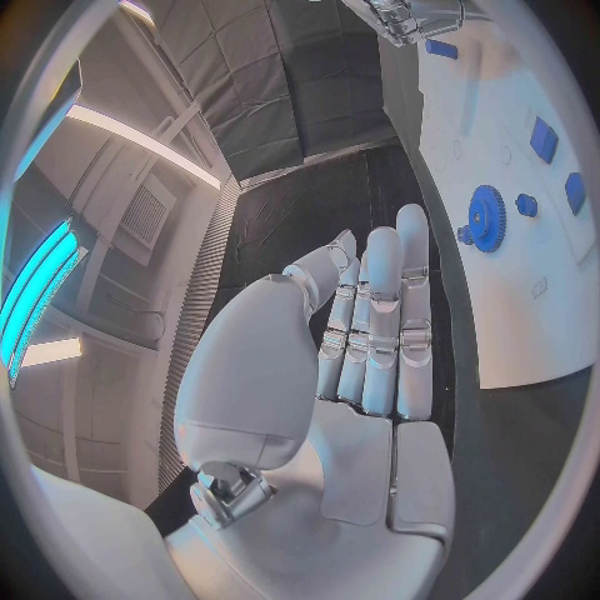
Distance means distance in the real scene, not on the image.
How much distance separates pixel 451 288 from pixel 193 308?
134.4 centimetres

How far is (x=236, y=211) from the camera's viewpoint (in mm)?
1254

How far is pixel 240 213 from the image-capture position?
1.22m

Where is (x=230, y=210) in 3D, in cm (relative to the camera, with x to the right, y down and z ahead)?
(-62.6, -62.4, 130.4)

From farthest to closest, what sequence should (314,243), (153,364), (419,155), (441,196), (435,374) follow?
(153,364)
(314,243)
(435,374)
(419,155)
(441,196)

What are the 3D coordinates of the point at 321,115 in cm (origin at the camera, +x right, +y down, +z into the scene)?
(11.4, -94.4, 83.5)

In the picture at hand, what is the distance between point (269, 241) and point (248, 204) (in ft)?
1.56

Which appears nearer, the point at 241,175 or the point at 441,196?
the point at 441,196

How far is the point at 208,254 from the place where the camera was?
1.21 m

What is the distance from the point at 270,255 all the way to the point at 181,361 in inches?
33.10

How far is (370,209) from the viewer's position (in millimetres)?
788

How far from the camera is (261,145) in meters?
1.01

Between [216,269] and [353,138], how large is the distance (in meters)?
1.20

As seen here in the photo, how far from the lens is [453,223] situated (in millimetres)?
199

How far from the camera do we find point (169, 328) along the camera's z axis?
1136mm

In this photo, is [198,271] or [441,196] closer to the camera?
[441,196]

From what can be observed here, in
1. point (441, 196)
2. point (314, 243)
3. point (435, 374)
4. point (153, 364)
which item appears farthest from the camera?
point (153, 364)

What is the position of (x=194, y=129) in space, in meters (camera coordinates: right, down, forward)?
(-1.528, -1.926, 1.623)

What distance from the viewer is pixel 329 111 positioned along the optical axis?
31.89 inches

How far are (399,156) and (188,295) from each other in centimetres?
168.0

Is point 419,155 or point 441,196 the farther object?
point 419,155

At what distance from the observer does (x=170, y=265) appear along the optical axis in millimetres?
1352

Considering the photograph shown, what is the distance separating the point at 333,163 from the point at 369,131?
31.2 cm
